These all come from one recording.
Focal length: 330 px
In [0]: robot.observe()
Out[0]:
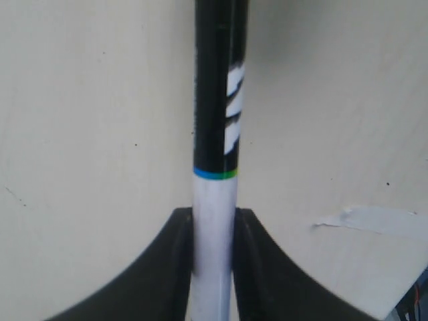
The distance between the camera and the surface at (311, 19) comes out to 0.14 meters.
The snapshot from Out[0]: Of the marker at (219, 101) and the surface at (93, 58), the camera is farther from the surface at (93, 58).
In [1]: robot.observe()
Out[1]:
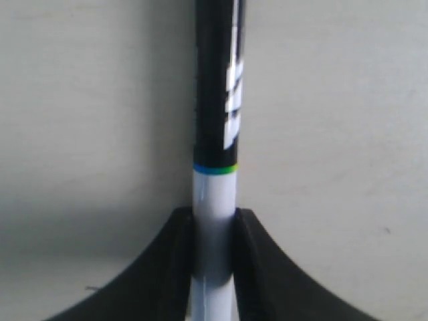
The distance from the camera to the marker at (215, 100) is 0.09 meters.
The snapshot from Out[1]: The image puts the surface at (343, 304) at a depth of 0.07 meters.
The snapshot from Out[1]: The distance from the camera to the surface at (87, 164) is 0.11 meters.
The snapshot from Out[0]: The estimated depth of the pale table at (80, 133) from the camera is 0.19 meters.
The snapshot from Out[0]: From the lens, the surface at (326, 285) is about 0.23 meters away.
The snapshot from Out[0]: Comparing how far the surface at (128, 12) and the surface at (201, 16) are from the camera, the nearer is the surface at (201, 16).
